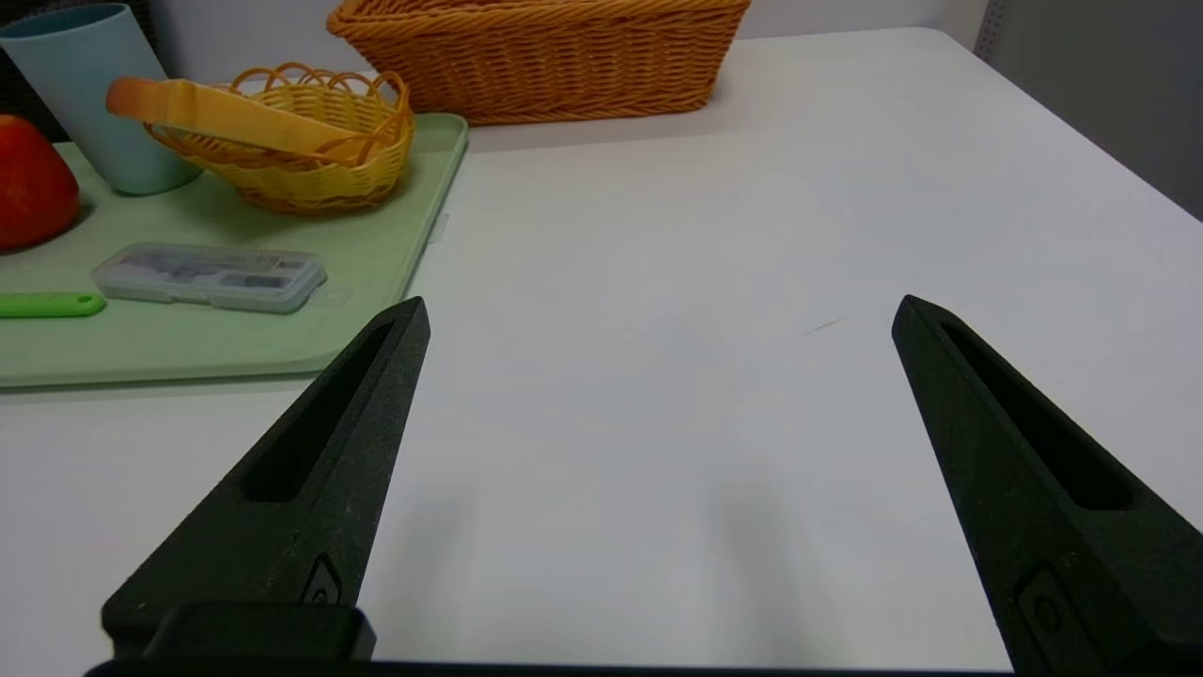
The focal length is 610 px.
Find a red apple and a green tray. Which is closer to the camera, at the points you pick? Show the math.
Red apple: pixel (39, 189), depth ≈ 36.3 cm
Green tray: pixel (148, 341), depth ≈ 29.1 cm
Compare the depths: 29.1 < 36.3
Answer: green tray
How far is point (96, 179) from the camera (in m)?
0.430
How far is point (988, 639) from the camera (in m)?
0.165
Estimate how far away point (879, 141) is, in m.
0.391
